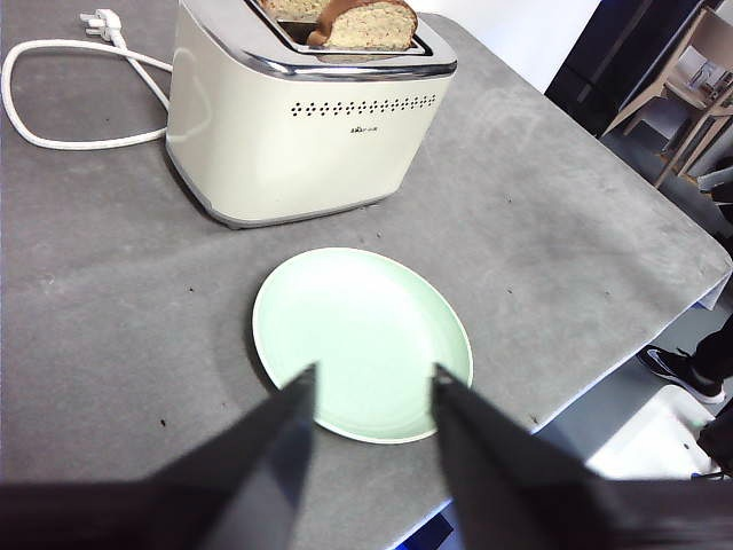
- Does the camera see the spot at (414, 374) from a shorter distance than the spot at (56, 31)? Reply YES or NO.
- YES.
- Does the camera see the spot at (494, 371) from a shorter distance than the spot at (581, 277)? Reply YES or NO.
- YES.
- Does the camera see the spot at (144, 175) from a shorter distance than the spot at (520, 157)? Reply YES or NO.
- YES.
